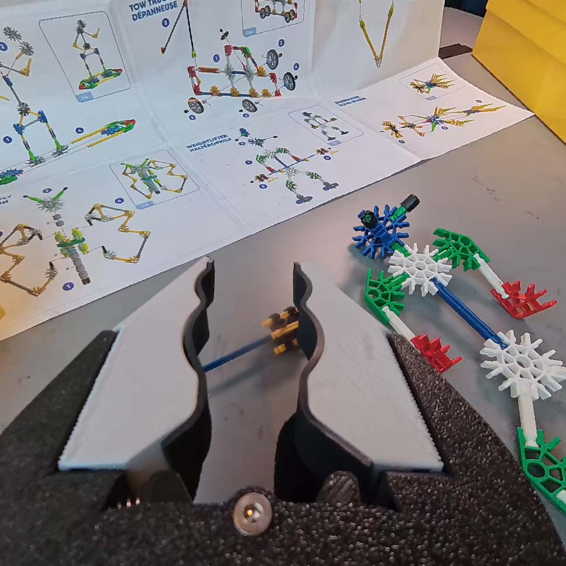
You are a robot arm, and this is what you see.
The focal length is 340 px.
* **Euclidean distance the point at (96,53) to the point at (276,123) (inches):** 7
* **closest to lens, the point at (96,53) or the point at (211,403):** point at (211,403)
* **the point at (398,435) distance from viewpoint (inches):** 3
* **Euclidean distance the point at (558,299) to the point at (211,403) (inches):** 9
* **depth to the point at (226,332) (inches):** 8
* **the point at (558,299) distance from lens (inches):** 9
